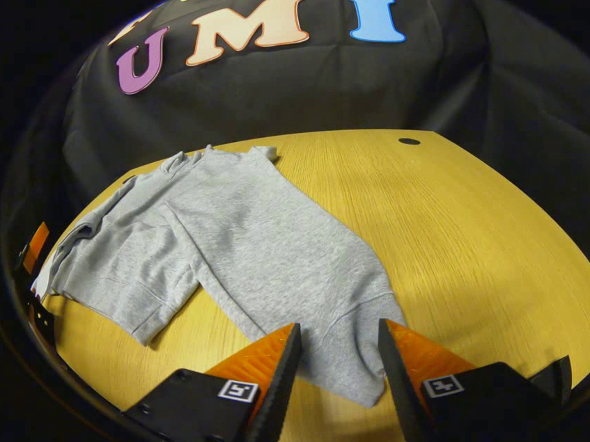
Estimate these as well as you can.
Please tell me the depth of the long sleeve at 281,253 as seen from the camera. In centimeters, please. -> 21.6
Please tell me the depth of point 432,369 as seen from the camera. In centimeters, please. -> 6.3
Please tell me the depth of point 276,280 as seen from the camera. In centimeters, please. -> 19.1
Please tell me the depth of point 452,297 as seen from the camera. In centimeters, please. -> 13.9
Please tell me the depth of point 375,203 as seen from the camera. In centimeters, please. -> 26.4
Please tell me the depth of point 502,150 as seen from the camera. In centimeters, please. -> 45.5
